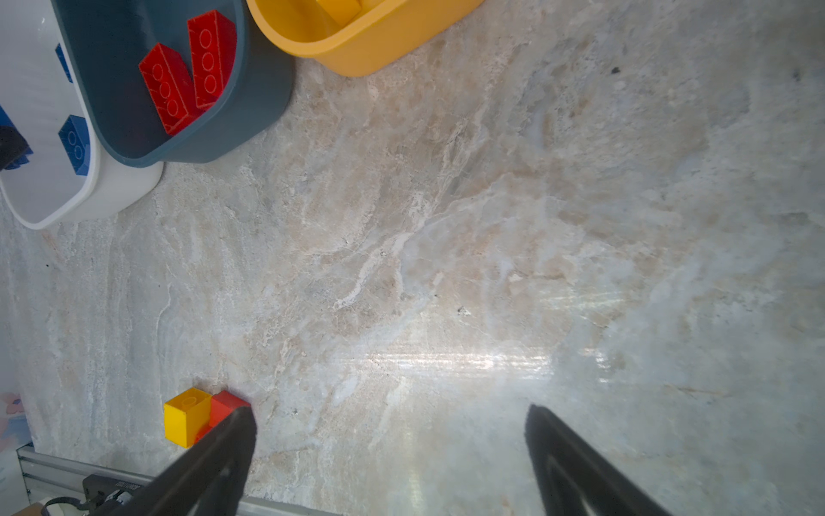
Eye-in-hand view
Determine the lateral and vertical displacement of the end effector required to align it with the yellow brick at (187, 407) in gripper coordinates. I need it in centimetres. left: 20.8; down: 17.5
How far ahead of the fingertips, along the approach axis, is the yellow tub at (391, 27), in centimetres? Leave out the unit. 13.8
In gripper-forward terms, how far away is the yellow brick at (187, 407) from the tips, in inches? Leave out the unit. 5.6
